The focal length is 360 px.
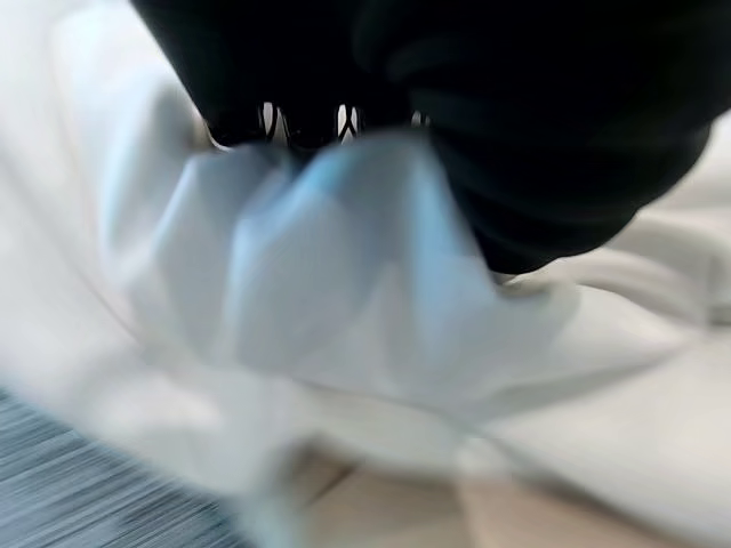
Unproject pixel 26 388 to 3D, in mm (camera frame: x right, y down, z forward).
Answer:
(-140, 38, 144)

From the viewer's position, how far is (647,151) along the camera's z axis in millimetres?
61

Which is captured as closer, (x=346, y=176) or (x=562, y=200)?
(x=562, y=200)

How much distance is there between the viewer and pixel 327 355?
0.122 meters

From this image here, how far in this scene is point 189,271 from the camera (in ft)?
0.389

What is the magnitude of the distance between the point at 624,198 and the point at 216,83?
0.090m

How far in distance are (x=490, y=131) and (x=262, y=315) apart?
0.276 ft

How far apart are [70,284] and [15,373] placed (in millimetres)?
40

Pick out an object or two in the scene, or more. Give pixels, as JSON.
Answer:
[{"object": "white cloth", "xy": [342, 262]}]

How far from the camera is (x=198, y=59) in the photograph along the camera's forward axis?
0.077 metres

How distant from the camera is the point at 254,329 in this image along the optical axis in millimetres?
117

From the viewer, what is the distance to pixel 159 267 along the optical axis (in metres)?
0.119

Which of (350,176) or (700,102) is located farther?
(350,176)

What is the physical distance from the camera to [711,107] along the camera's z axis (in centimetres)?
5.3

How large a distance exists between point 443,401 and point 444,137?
8.8 cm

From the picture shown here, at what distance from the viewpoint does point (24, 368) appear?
0.459ft

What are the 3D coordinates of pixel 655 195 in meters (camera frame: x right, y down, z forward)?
(0.056, -0.020, 0.071)

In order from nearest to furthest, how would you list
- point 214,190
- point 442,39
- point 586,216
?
point 442,39 < point 586,216 < point 214,190
